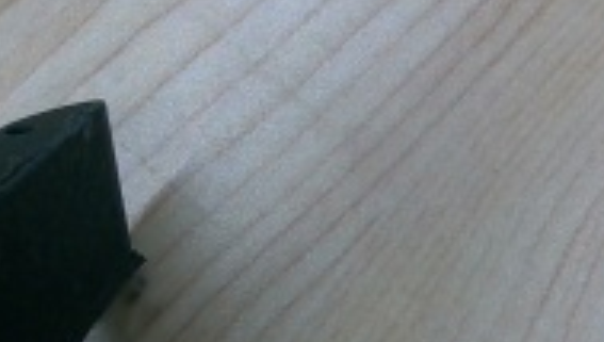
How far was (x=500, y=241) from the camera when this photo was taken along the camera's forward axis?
93 mm

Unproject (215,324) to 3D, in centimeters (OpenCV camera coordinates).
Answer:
(-1.1, 2.0, 9.5)

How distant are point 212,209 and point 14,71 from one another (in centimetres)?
3.9

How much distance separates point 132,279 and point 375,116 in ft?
0.132

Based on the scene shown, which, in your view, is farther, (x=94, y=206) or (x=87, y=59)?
(x=87, y=59)

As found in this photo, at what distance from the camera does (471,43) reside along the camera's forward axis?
0.103 meters

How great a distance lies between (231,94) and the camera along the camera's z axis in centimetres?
10.5

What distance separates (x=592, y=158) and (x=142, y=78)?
6.8 cm

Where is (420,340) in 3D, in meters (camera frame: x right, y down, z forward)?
(0.016, 0.022, 0.090)

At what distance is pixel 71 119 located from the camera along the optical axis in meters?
0.081

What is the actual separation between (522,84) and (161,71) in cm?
5.4

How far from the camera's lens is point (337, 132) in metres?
0.101

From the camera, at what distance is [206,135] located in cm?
10.4

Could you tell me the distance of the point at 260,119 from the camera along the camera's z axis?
103 millimetres

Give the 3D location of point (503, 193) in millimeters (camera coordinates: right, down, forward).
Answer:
(28, 3, 95)

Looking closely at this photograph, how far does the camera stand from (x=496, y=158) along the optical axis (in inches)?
3.80

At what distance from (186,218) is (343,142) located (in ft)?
0.080

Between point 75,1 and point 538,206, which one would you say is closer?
point 538,206

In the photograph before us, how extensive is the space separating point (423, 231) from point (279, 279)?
0.021 meters

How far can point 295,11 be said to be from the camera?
0.356 ft

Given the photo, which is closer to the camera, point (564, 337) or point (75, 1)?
point (564, 337)
